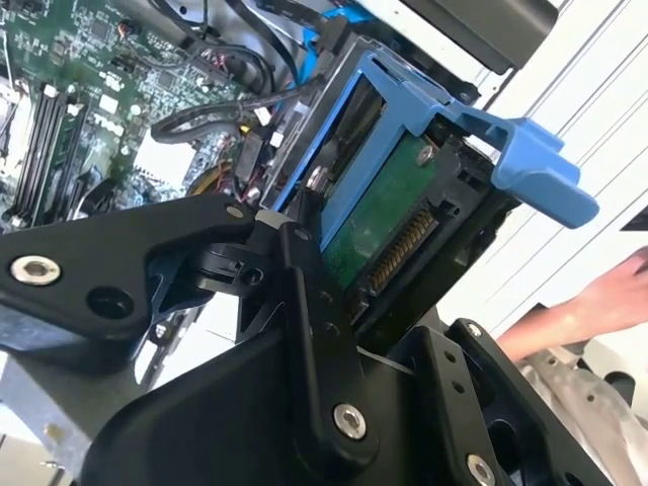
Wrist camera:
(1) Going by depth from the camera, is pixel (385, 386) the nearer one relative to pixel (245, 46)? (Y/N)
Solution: Y
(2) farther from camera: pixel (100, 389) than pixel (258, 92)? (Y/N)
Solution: N
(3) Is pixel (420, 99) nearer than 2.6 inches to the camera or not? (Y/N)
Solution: N
